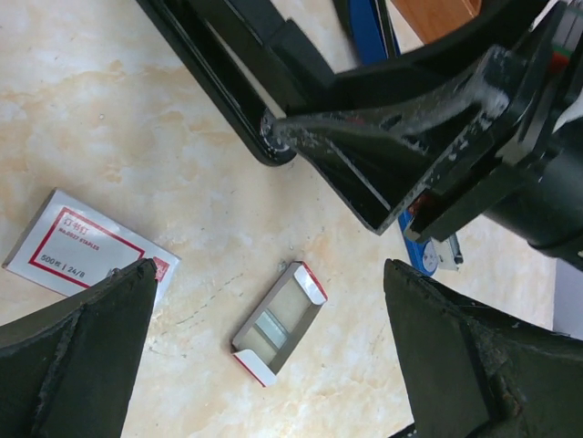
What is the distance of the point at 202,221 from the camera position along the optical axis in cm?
22.0

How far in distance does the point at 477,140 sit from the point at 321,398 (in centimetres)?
23.2

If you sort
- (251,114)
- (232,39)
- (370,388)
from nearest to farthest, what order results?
(232,39) < (251,114) < (370,388)

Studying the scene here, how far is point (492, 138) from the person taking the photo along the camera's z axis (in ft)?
0.41

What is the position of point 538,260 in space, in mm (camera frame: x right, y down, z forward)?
(367, 62, 602)

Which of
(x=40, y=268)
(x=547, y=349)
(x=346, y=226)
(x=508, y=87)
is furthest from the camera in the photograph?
(x=346, y=226)

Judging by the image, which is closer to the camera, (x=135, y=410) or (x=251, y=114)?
(x=135, y=410)

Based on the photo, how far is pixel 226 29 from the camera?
187mm

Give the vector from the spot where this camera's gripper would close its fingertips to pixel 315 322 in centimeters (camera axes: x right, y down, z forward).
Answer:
(2.6, 5.5, 13.7)

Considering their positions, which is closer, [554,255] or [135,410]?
[554,255]

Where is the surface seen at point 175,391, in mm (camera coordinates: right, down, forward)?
(-64, 95, 212)

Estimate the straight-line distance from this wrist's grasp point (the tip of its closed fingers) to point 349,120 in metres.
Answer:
0.07

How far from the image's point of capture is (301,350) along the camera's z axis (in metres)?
0.28

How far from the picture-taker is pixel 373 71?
0.20m

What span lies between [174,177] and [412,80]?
0.420 ft

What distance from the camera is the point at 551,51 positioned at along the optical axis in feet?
0.42

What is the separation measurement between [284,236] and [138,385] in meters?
0.12

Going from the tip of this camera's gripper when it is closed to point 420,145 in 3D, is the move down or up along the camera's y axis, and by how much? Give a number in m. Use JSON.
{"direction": "up", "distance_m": 0.047}

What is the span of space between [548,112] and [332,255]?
18.8cm

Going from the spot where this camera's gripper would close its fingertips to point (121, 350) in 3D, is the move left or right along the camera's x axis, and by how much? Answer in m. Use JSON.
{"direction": "left", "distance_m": 0.041}

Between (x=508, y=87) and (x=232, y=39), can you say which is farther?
(x=232, y=39)

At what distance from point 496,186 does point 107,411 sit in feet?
0.46

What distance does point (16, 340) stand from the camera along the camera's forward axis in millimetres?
71

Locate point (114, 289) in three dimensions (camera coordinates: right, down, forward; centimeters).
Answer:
(-4.9, 2.0, 10.6)

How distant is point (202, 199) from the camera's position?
21.9 centimetres

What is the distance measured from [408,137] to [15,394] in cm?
13.8

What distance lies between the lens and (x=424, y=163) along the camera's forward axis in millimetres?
154
